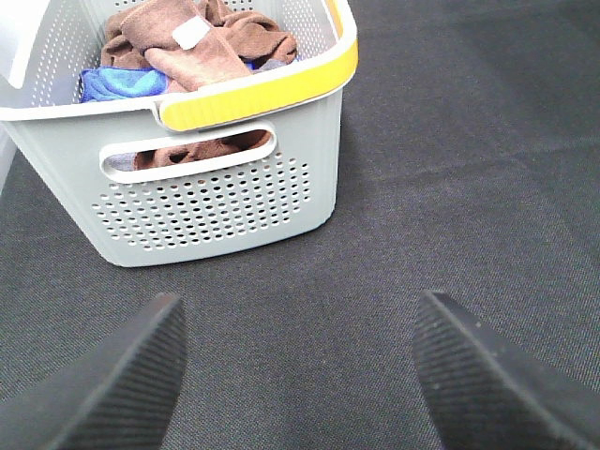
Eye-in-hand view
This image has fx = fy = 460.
Vertically, in the tool's frame, how far is it from the tool tip's line to the rust-brown towel at (202, 42) in inches? 2.3 inches up
Please give the horizontal and the vertical move that line up the jaws with the blue cloth at (118, 81). Report lengths in inches. 7.1 inches left, 0.8 inches up
In order to align with the grey perforated basket at (216, 202), should the arm translate left or right? left
How far does the TCP still need to travel forward to reach the level of the grey perforated basket at (216, 202) in inches? around 9.4 inches
What left-right shift would put the TCP in line with the rust-brown towel at (202, 42) in inches? 3.6 inches left
